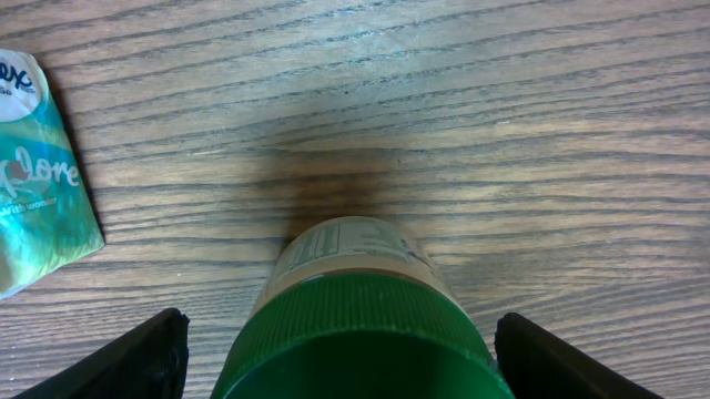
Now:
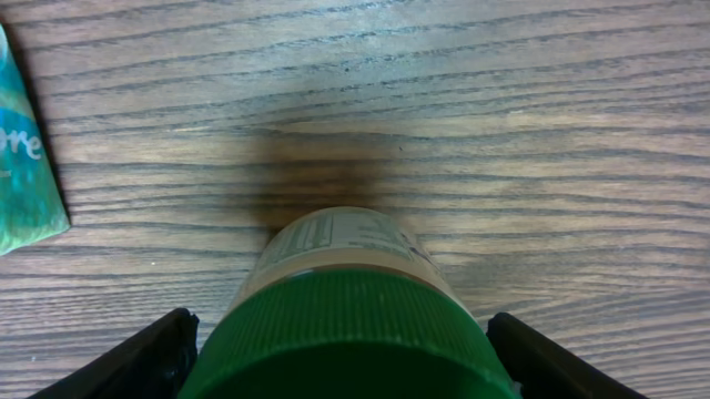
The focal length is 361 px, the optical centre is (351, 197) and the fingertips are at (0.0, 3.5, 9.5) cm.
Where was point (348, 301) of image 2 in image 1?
[353, 299]
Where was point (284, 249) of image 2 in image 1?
[297, 258]
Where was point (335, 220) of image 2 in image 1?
[342, 229]
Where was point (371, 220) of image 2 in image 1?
[373, 227]
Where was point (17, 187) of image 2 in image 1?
[61, 212]
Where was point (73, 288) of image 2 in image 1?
[109, 300]
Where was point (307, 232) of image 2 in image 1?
[317, 241]
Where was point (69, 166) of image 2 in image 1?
[102, 190]
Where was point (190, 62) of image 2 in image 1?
[206, 93]
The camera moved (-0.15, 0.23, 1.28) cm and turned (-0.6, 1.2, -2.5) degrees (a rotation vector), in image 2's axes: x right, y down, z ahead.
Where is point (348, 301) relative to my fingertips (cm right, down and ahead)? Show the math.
Same point in image 1: (353, 299)
Lens distortion: small
With the camera's turn undone = (353, 299) rotated by (0.6, -1.2, 2.5) degrees = (341, 295)
Parallax in x = 341 - 348 = -7 px, too small to triangulate
Depth ≈ 6.4 cm
Right of the camera = (x - centre x) * depth / focal length = (348 - 351) * 6.4 / 361 = -0.1 cm
Down from the camera = (y - centre y) * depth / focal length = (301 - 197) * 6.4 / 361 = 1.8 cm
From the fingertips = (right, down, depth) - fingertips = (-0.1, 1.8, 6.4) - (0.0, 3.5, 9.5) = (-0.1, -1.7, -3.1) cm
Between the fingers? no
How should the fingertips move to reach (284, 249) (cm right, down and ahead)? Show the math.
Same point in image 1: (297, 258)
Lens distortion: small
With the camera's turn undone = (297, 258) rotated by (0.6, -1.2, 2.5) degrees = (287, 252)
Parallax in x = 287 - 284 = 3 px, too small to triangulate
Depth ≈ 9.4 cm
Right of the camera = (x - centre x) * depth / focal length = (284 - 351) * 9.4 / 361 = -1.7 cm
Down from the camera = (y - centre y) * depth / focal length = (249 - 197) * 9.4 / 361 = 1.4 cm
From the fingertips = (right, down, depth) - fingertips = (-1.7, 1.4, 9.4) - (0.0, 3.5, 9.5) = (-1.7, -2.1, -0.1) cm
Between the fingers? no
